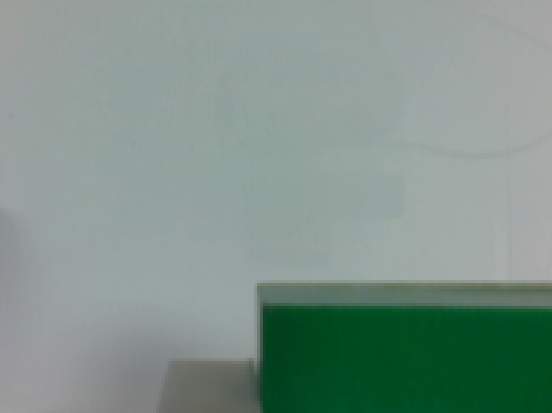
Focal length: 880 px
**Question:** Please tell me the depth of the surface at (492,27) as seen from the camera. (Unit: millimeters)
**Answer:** The distance from the camera to the surface at (492,27) is 368 mm.

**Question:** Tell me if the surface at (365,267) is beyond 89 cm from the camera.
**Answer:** nope

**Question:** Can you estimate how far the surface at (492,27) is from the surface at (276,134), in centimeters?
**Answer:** From the surface at (276,134) to the surface at (492,27) it is 10.0 cm.

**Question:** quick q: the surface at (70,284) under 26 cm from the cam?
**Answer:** nope

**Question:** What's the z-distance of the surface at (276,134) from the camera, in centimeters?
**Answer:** In this image, the depth of the surface at (276,134) is roughly 36.8 cm.

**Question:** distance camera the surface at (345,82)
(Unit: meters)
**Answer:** From the viewpoint of this photo, the surface at (345,82) is 0.368 m away.

